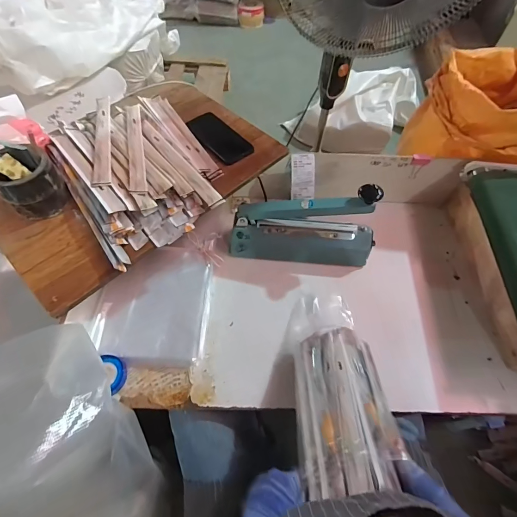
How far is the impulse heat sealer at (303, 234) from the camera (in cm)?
66.7
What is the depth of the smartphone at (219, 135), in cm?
70.2
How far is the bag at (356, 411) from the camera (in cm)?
53.6
